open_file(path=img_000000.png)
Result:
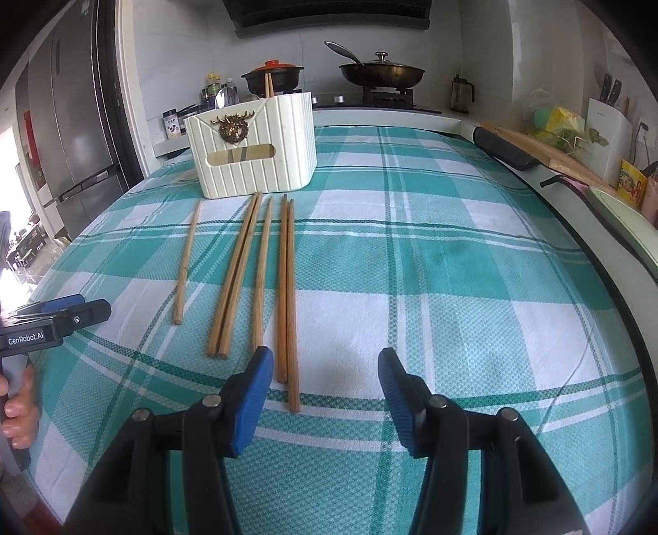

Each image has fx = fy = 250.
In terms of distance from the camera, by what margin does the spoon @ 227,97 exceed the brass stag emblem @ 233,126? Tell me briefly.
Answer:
It's 2 inches deeper.
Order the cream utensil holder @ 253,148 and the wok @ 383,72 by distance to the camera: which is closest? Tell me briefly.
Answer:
The cream utensil holder is the nearer one.
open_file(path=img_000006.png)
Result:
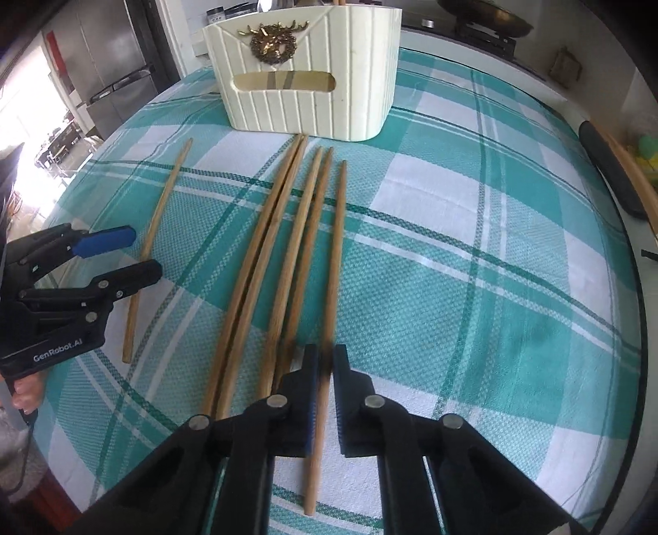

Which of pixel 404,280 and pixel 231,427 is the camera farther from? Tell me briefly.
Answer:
Pixel 404,280 is farther.
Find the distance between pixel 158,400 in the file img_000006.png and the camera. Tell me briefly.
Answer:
5 inches or so.
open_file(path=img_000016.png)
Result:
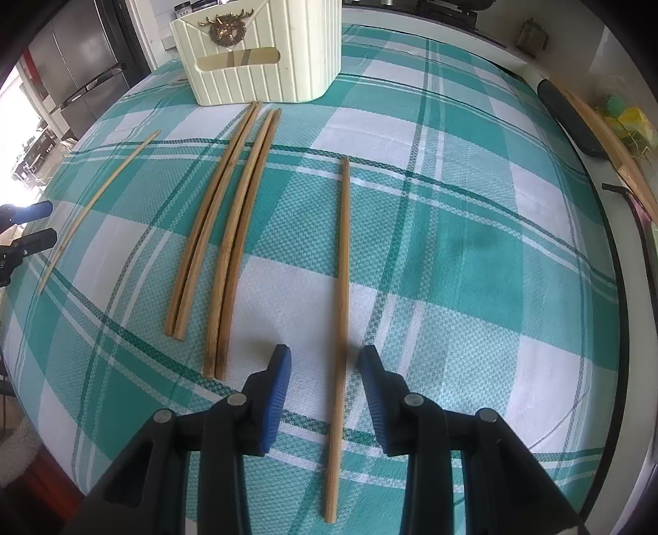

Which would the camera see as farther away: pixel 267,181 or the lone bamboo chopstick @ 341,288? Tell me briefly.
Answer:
Farther: pixel 267,181
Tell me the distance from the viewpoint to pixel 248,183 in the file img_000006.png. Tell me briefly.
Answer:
Its depth is about 7 inches.
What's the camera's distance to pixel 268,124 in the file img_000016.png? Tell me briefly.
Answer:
It's 7 inches away.
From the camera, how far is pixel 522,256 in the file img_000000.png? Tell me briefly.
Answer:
Pixel 522,256 in the file img_000000.png sits about 8 inches away.
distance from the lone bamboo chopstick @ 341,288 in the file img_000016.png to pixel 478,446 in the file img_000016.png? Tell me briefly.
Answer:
About 4 inches, straight-line.
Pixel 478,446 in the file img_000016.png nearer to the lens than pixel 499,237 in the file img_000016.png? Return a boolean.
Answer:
true
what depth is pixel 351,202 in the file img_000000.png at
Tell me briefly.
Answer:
Around 11 inches.
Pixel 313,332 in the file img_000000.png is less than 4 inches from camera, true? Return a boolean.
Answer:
false
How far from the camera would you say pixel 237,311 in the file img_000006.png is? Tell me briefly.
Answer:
It's roughly 5 inches from the lens.
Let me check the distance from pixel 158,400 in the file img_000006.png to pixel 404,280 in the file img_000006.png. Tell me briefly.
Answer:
Approximately 6 inches.
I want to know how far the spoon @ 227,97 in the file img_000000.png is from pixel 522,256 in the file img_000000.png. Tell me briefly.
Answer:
Somewhere around 18 inches.
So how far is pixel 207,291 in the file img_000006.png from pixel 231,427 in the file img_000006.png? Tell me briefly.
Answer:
Approximately 4 inches.
